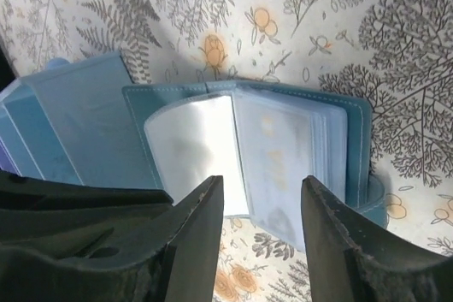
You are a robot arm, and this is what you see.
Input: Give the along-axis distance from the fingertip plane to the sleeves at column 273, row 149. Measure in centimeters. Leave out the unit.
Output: 4.6
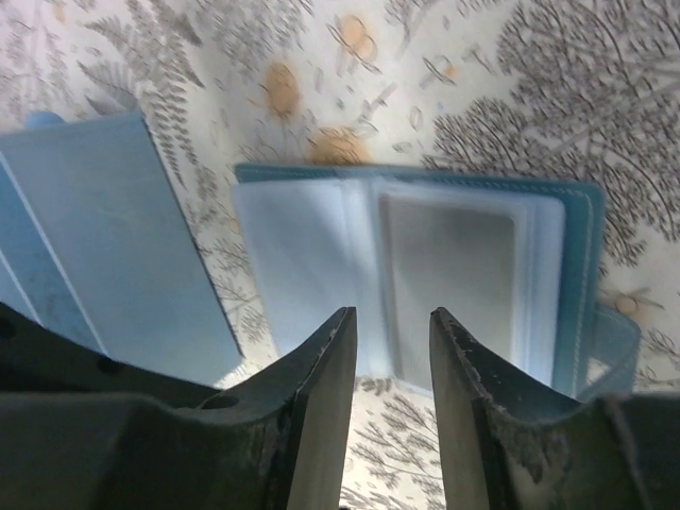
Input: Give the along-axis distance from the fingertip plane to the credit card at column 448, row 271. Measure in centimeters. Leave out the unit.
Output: 2.4
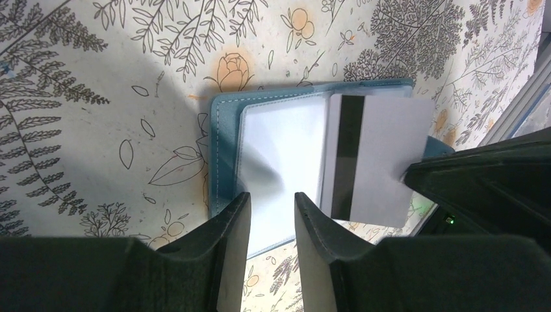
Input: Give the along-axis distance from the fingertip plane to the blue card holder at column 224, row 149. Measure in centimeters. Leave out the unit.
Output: 0.9
